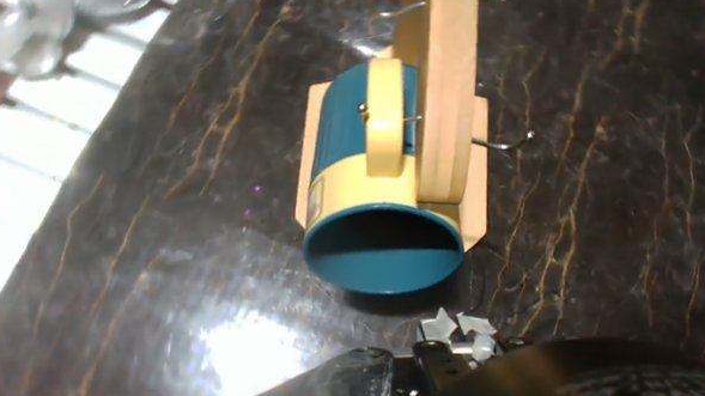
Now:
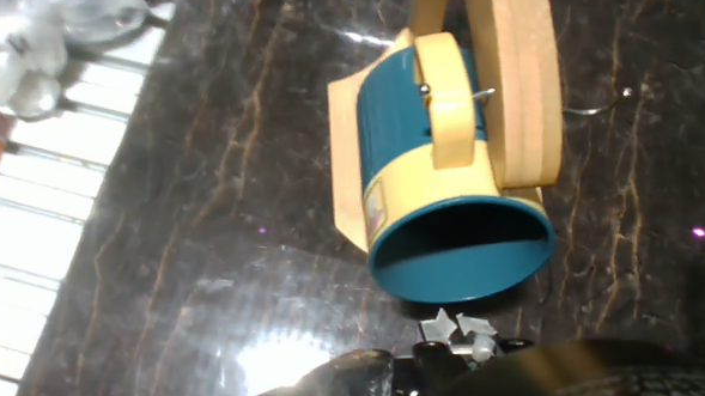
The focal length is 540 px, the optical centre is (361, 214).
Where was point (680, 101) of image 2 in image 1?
[629, 146]
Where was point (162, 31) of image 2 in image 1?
[166, 13]
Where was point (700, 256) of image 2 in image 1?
[623, 288]
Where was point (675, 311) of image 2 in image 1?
[592, 337]
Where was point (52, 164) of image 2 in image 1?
[41, 123]
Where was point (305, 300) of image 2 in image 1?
[257, 281]
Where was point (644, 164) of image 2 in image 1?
[586, 200]
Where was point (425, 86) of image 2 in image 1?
[363, 105]
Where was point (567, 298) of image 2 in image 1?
[495, 309]
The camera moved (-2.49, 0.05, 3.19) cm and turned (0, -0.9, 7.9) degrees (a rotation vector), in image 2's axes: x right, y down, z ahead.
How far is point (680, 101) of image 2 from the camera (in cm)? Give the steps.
Match in image 1: (629, 146)
Lens distortion: small
Corrected for the turn = (629, 146) rotated by (0, 0.9, -7.9) degrees = (628, 108)
Parallax in x = 628 - 680 = -52 px
Pixels from centre = 628 - 361 = 267 px
Depth = (focal length × move right - pixels from centre × move ahead) / parallax = (540 × (-2.49) - 267 × 3.19) / (-52) = (-1344.6 - 851.73) / (-52) = -2196.33 / (-52) = 42.2 cm
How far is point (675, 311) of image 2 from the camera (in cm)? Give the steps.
Match in image 1: (592, 337)
Lens distortion: small
Corrected for the turn = (592, 337) rotated by (0, 0.9, -7.9) degrees = (617, 304)
Parallax in x = 617 - 675 = -58 px
Pixels from centre = 617 - 361 = 256 px
Depth = (focal length × move right - pixels from centre × move ahead) / parallax = (540 × (-2.49) - 256 × 3.19) / (-58) = (-1344.6 - 816.64) / (-58) = -2161.24 / (-58) = 37.3 cm
